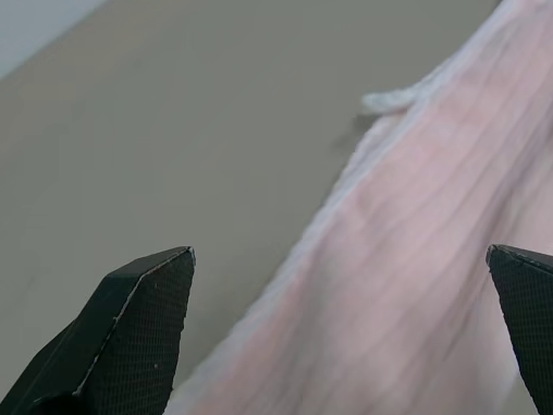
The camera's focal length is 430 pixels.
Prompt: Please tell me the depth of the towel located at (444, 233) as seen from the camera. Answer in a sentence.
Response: The camera is separated from the towel located at (444, 233) by 181 mm.

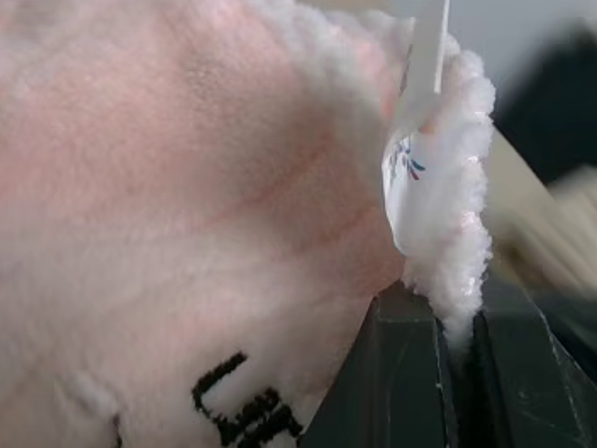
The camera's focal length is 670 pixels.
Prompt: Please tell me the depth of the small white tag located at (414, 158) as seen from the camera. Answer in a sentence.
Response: The camera is separated from the small white tag located at (414, 158) by 92 mm.

